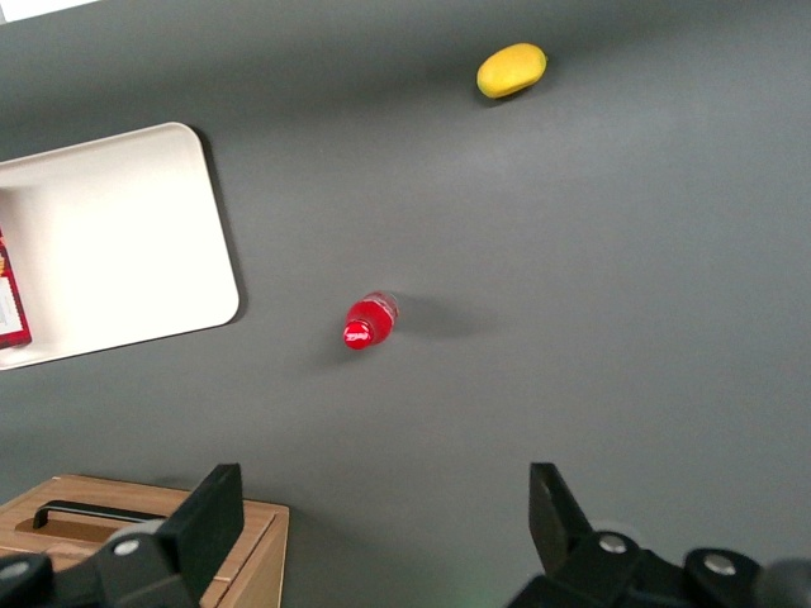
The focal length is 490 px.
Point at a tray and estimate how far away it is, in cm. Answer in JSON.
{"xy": [110, 224], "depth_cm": 64.4}
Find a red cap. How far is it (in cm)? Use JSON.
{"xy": [359, 336], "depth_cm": 46.9}
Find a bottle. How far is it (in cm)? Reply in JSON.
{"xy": [373, 316], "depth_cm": 51.2}
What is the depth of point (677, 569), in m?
0.096
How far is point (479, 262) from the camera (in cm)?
63.7
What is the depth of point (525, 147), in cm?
61.8
